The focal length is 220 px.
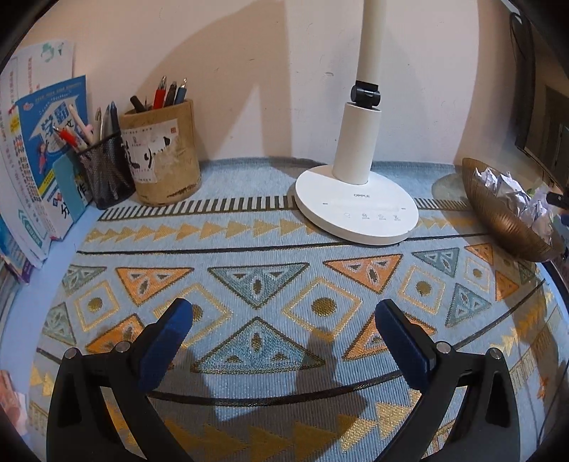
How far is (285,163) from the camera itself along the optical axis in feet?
1.048

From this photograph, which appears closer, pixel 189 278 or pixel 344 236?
pixel 189 278

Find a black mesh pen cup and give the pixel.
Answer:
(105,171)

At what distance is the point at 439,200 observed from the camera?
0.945 feet

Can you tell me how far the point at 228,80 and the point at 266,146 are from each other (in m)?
0.115

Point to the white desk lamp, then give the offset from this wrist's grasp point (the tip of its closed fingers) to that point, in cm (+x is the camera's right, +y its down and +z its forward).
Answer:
(356, 199), offset (8.5, -7.7, 10.6)

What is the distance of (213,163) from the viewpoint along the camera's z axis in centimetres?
30.9

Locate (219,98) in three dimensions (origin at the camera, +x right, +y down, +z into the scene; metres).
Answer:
(-0.085, -0.187, 0.245)

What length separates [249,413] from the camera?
96 millimetres

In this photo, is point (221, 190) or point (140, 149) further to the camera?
point (221, 190)

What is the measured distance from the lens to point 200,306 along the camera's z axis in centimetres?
15.0

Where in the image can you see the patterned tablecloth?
[270,256]

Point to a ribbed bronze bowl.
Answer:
[498,213]

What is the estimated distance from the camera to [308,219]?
231 mm

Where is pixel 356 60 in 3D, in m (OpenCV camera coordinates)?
(0.103, -0.244, 0.216)

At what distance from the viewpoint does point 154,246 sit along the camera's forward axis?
0.193 meters

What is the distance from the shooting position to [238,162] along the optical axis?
31.2cm

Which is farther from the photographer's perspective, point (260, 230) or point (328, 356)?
point (260, 230)

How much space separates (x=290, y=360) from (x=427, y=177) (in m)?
0.394

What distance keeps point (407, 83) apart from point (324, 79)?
0.452 feet

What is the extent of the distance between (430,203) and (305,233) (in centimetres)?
22.0

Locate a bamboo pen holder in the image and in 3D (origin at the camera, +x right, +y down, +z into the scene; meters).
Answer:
(164, 156), at (-0.130, -0.089, 0.205)
